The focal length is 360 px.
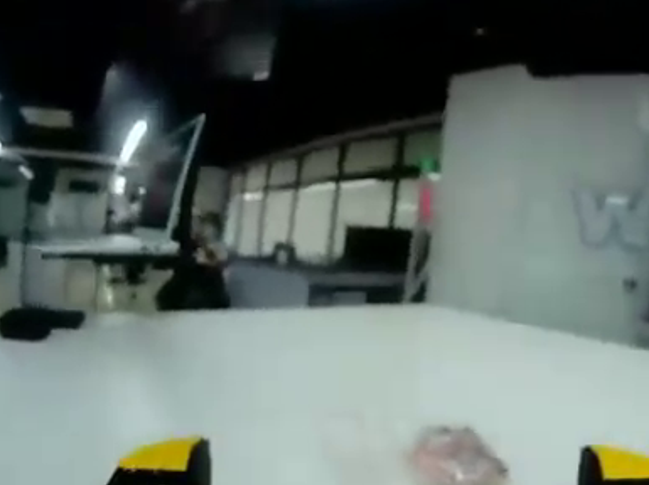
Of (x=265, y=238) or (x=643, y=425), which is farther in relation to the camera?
(x=265, y=238)

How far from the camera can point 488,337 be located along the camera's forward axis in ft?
2.393

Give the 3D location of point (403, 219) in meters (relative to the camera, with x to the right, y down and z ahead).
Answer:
(0.815, -0.242, 3.644)

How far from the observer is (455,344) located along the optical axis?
2.136 feet

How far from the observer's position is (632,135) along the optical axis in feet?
5.534

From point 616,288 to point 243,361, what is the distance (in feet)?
7.378

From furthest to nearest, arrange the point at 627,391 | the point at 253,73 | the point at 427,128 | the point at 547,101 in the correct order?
1. the point at 427,128
2. the point at 547,101
3. the point at 253,73
4. the point at 627,391

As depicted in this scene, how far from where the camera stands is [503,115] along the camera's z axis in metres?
2.489

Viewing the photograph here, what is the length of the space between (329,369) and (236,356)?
0.133 metres

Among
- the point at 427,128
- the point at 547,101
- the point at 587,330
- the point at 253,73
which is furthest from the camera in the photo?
the point at 427,128

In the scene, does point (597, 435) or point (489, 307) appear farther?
point (489, 307)

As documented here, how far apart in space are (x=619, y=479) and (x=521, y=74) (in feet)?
10.274

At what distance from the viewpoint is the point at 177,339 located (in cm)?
52.5

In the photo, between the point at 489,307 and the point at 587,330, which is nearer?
the point at 587,330

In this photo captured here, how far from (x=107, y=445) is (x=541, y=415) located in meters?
0.435

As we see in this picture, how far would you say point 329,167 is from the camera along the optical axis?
15.155ft

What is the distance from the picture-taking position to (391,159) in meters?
3.879

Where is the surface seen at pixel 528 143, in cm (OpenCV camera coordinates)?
(148.6, -78.5, 230.0)

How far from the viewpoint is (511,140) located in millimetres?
2407

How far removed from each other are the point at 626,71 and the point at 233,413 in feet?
9.965

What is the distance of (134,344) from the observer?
1.510 ft

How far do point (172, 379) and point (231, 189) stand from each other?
5.500m

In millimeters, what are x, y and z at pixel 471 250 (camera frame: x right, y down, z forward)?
(1106, 45, 2554)
